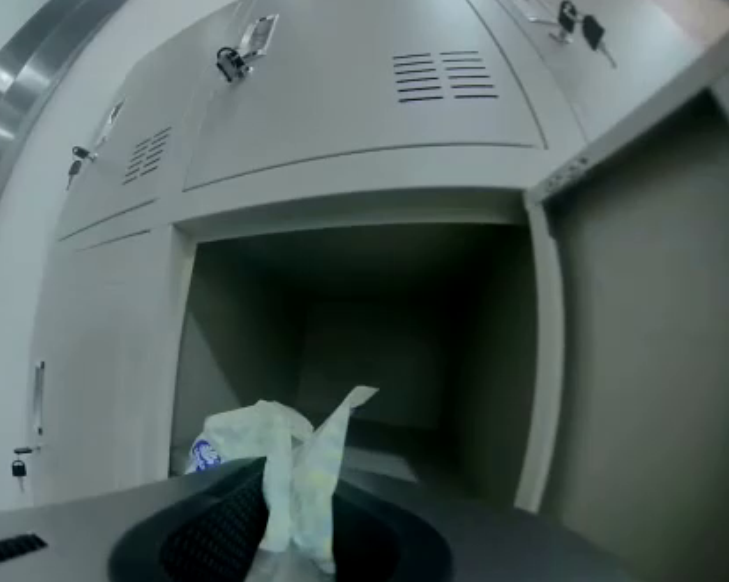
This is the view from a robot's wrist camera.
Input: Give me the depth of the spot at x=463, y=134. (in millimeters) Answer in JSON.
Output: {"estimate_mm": 159}
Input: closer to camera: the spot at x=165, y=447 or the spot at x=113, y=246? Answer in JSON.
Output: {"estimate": "spot at x=165, y=447"}
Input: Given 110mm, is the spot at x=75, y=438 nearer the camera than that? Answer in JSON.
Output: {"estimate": false}
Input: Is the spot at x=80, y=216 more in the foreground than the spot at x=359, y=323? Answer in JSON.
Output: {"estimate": true}
